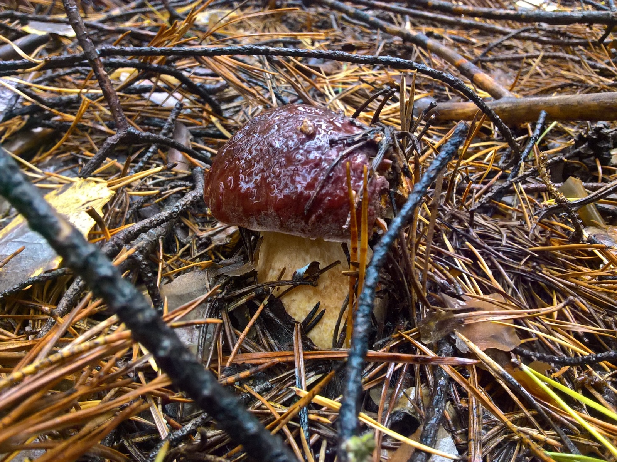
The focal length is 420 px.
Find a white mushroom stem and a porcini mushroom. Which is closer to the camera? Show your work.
White mushroom stem: pixel (306, 294), depth ≈ 15.1 cm
Porcini mushroom: pixel (296, 198), depth ≈ 12.4 cm
Comparison: 12.4 < 15.1
Closer: porcini mushroom
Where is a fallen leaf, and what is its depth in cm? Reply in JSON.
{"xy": [184, 296], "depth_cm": 15.3}
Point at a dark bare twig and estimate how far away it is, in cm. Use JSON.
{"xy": [128, 238], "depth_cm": 14.6}
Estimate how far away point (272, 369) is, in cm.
13.8
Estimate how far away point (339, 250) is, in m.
0.155
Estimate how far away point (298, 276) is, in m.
0.150
